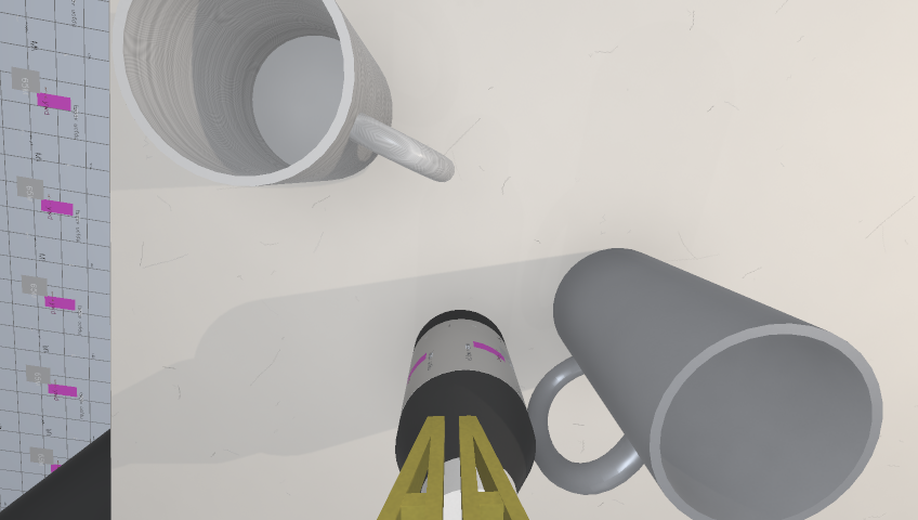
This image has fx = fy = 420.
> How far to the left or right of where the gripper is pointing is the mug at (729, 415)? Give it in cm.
11.0 centimeters right
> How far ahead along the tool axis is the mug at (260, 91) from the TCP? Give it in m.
Around 0.129 meters
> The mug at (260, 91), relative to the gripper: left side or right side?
Left
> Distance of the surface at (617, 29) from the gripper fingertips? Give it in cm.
Around 19.7 centimeters
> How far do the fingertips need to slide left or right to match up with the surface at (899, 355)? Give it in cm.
25.7 centimeters right
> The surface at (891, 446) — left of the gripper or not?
No
